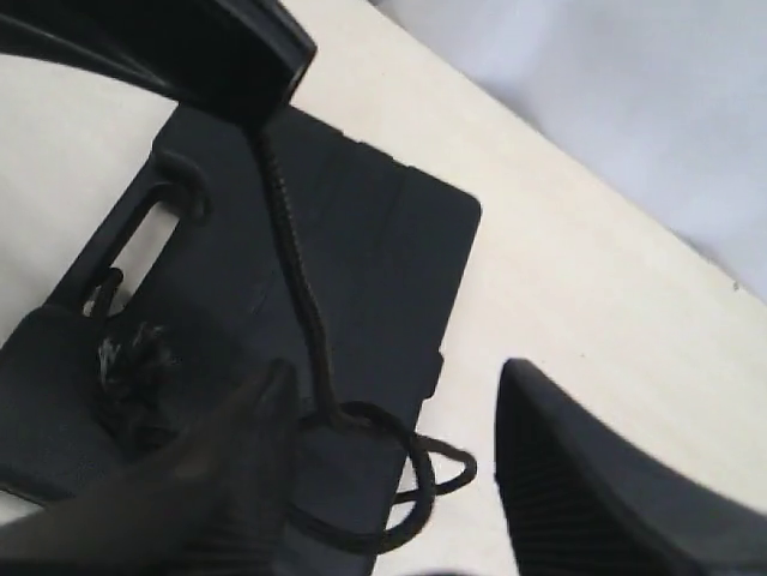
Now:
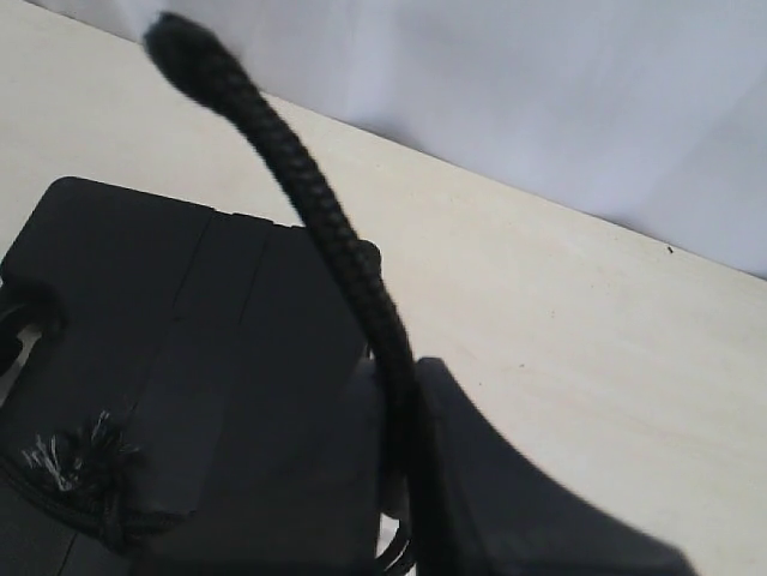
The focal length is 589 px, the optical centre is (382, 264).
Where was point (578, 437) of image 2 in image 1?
hidden
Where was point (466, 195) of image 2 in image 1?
[567, 183]
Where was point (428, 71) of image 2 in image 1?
[574, 56]
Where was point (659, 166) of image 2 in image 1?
[760, 209]
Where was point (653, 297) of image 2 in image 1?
[712, 326]
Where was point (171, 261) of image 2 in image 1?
[314, 175]
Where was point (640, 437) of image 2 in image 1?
[669, 446]
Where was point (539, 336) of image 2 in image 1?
[603, 333]
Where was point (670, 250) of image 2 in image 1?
[736, 287]
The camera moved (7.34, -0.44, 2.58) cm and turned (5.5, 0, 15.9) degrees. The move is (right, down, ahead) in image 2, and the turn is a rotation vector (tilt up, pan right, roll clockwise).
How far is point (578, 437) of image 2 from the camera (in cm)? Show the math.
In image 1: hidden, so can't triangulate
Estimated depth ≈ 40.3 cm
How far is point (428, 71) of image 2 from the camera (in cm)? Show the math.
In image 1: (574, 56)
Lens distortion: small
With the camera's turn undone = (574, 56) rotated by (-5.5, 0, -15.9) degrees = (513, 74)
Parallax in x = 513 − 428 = 85 px
Pixels from centre = 513 − 382 = 131 px
Depth = (focal length × move right − pixels from centre × move ahead) ÷ parallax = (589 × 7.34 − 131 × 2.58) ÷ 85 = (4323.26 − 337.98) ÷ 85 = 3985.28 ÷ 85 = 46.9 cm
